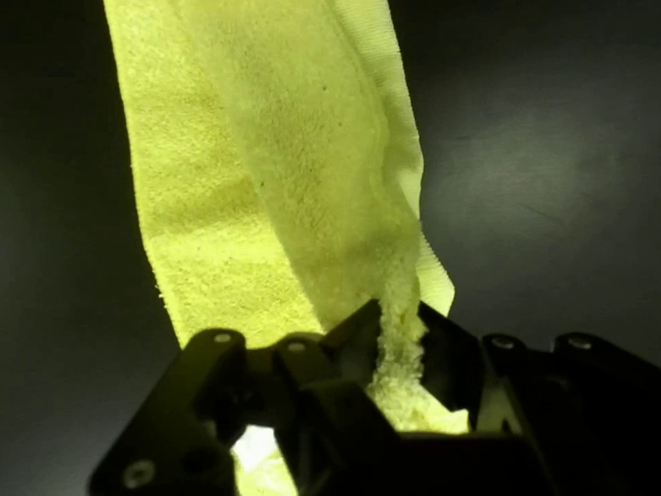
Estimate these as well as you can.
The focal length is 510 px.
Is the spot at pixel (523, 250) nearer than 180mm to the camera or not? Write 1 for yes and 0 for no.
0
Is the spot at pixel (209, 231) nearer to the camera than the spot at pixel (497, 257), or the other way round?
the spot at pixel (209, 231)
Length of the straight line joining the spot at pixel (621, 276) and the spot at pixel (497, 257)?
81mm
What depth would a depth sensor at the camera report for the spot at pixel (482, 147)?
291mm
